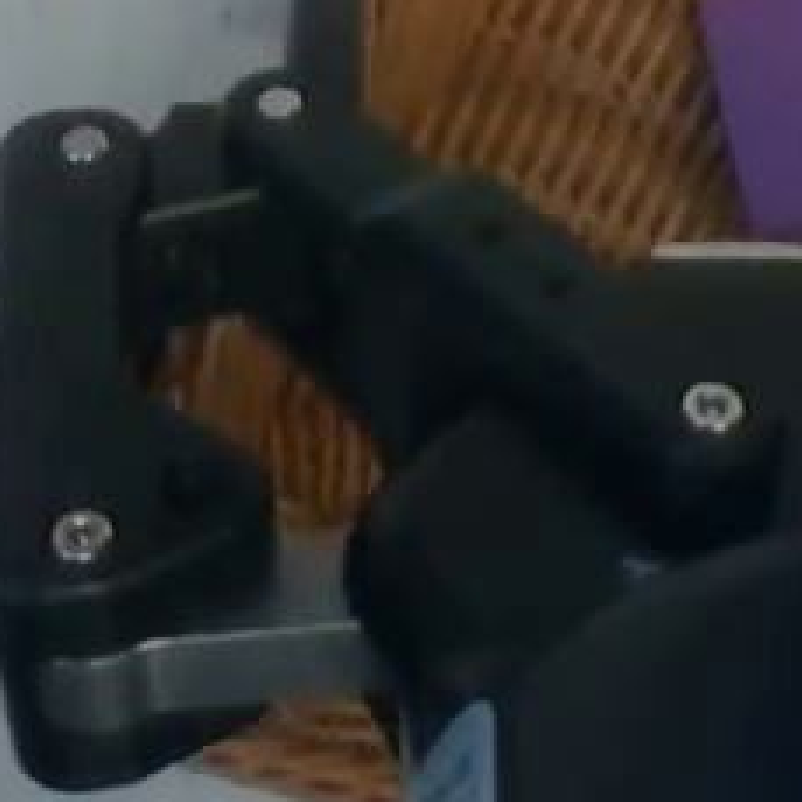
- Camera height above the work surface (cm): 35.4
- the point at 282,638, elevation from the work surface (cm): 24.3
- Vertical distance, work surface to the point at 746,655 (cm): 26.8
